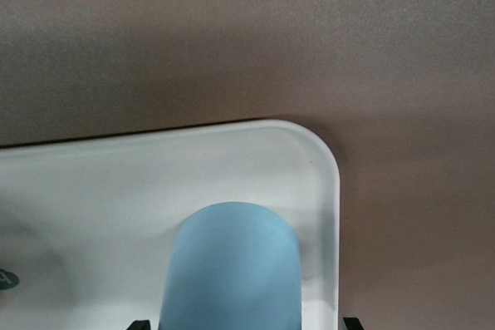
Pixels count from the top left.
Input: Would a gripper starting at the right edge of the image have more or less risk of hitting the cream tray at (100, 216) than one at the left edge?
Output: Less
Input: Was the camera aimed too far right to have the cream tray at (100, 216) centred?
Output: Yes
